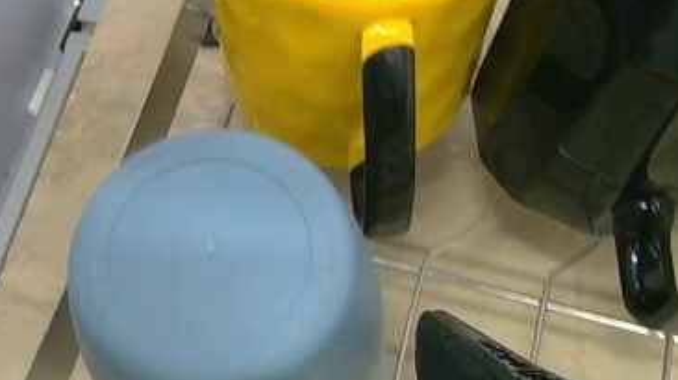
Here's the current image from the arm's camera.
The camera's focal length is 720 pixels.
In the photo, is the blue cup right or left of the black handle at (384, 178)?
Left.
Relative to the blue cup, is the black handle up or down in the image?
Up.
Look at the blue cup. Is the black handle closer to the camera than that, or farther?
Farther.
